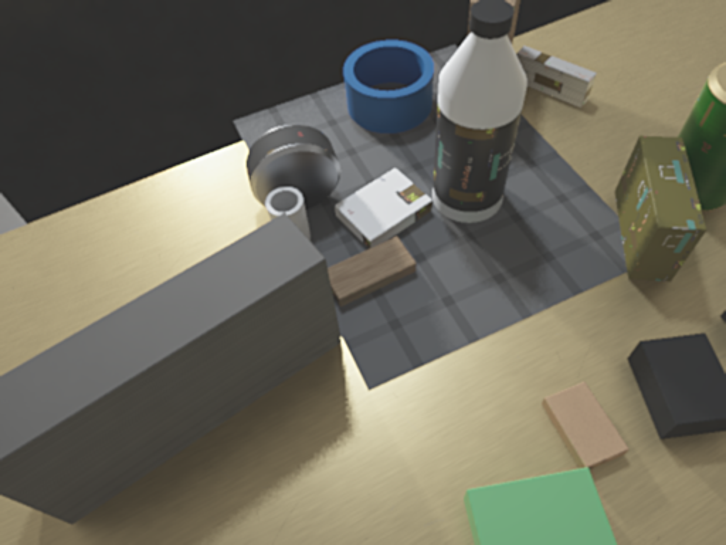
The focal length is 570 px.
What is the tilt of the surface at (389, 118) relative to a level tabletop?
90 degrees

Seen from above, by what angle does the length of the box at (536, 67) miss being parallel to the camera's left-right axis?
39 degrees

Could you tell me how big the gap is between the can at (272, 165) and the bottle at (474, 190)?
8.7 cm

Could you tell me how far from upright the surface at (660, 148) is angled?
90 degrees

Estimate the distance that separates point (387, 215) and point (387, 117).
12.7 cm

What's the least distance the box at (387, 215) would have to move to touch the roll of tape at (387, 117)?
6.7 cm

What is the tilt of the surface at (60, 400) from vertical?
90 degrees

